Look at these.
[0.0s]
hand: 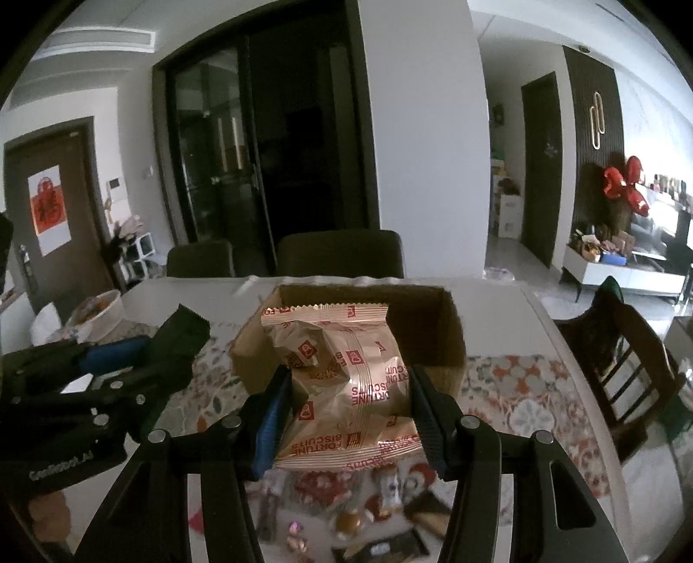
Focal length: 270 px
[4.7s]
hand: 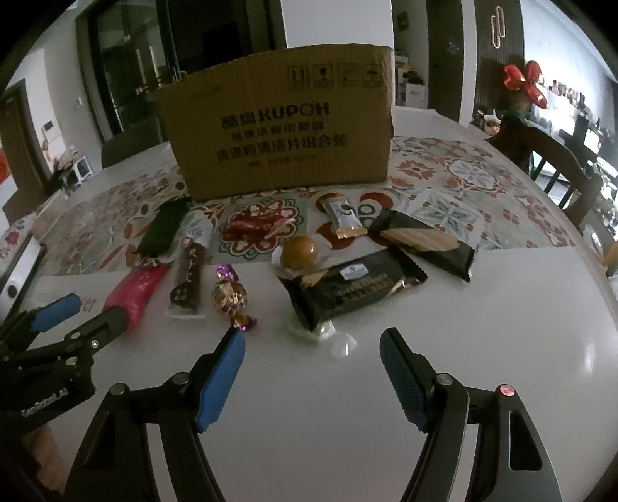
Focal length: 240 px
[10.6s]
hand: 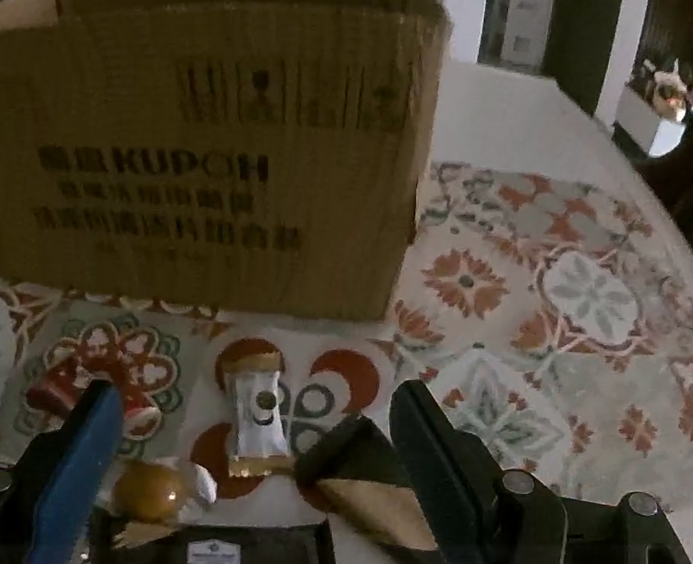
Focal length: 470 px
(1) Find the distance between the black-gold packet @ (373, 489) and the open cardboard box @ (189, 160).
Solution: That's roughly 0.14 metres.
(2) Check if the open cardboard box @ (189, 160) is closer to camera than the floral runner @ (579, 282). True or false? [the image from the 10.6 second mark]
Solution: True.
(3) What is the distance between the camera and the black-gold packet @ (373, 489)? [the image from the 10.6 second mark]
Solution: 0.17 metres, roughly.
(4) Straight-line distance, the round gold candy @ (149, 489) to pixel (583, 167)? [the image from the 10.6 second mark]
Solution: Roughly 0.43 metres.
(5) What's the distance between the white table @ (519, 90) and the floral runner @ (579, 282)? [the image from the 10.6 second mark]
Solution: Just about 0.34 metres.
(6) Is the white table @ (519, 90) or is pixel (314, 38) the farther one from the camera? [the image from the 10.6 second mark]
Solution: That would be the white table @ (519, 90).
